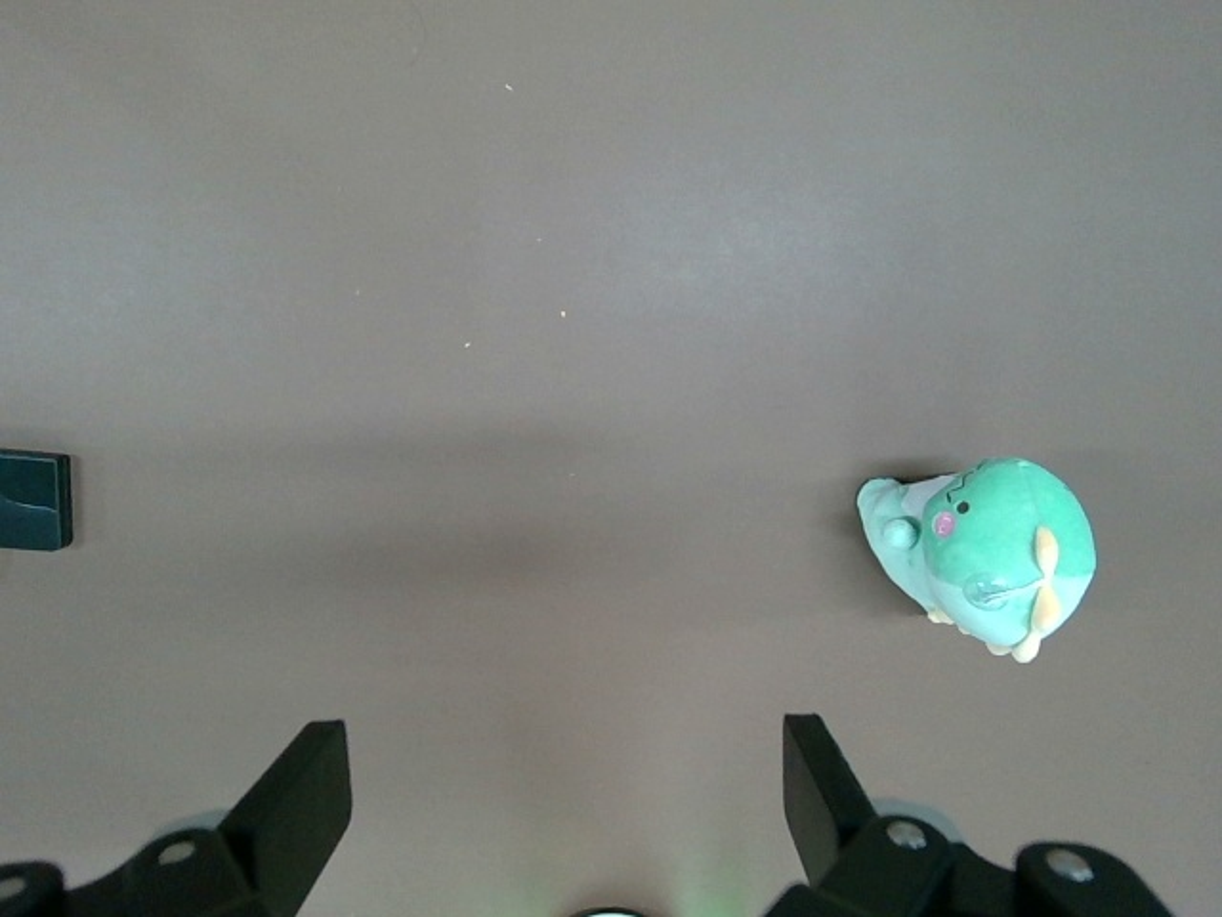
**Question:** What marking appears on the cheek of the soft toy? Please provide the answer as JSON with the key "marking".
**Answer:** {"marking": "pink round spot"}

**Question:** Quick check: width of the green plush toy near <982, 551>?
**Answer:** 140 mm

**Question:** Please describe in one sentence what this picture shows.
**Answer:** The picture shows a plain greyish surface with a green plush toy on the right, part of a dark rectangular object at the left edge, and two black gripper fingers at the bottom.

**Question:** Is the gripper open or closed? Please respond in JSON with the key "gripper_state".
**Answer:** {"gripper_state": "open"}

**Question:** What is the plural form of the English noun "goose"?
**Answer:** The plural form of "goose" is "geese".

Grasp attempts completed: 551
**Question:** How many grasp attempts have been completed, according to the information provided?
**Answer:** A total of 551 grasp attempts have been completed.

